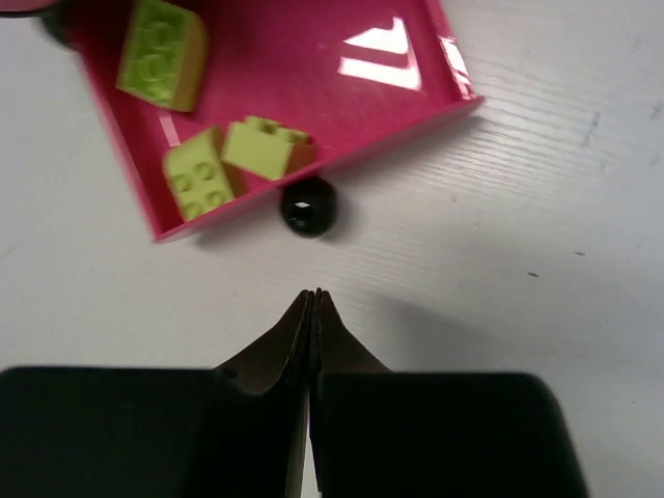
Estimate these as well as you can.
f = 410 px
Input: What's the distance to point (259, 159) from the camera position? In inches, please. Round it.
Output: 7 in
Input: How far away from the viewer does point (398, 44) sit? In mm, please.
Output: 192 mm
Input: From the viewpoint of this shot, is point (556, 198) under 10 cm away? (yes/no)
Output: no
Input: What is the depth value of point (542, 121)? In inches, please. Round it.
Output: 7 in
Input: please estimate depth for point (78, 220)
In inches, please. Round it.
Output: 11 in
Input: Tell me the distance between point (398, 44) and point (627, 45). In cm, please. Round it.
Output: 10 cm
